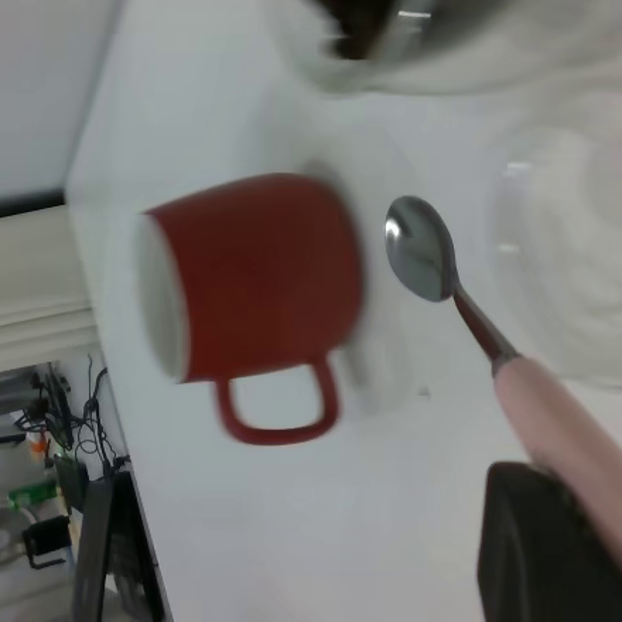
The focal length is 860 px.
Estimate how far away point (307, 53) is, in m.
0.402
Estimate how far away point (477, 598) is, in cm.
35.9
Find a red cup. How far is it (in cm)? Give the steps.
Position in the image: (249, 262)
Endpoints: (239, 181), (269, 445)
Apparent span = √((269 - 239)² + (445 - 181)²) = 266 px
Physical span ≈ 12.0 cm
Depth = focal length × physical span / apparent span = 860 × 12.0 / 266 = 38.8 cm
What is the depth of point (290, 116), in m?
0.430
